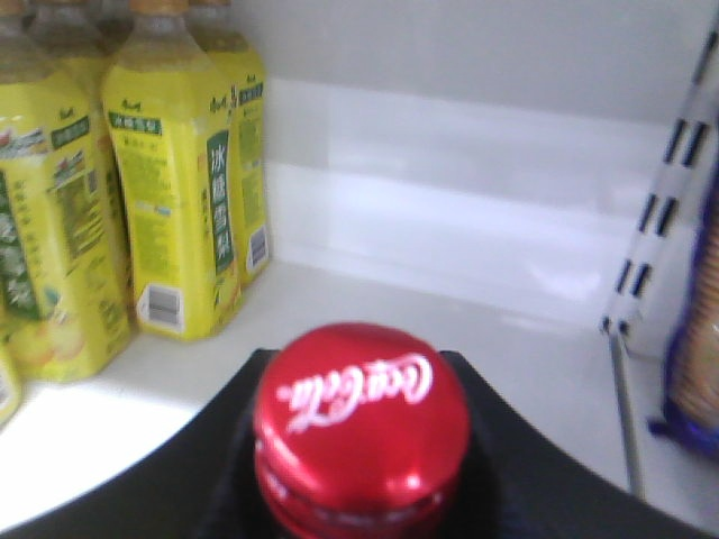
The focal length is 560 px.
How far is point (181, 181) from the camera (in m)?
0.33
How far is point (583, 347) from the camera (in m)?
0.42
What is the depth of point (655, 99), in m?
0.35
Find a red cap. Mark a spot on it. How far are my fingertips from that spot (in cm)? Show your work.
Where the fingertips would meet: at (360, 389), depth ≈ 12.0 cm
Red cap: at (363, 416), depth ≈ 7.6 cm
Forward = object depth - fingertip depth = 7.6 - 12.0 = -4.4 cm
Right of the fingertips ≈ 0.0 cm
Down from the fingertips ≈ -0.7 cm
Straight-line distance = sqrt(forward^2 + right^2 + down^2) = sqrt((-4.4)^2 + 0.0^2 + (-0.7)^2) = 4.5 cm
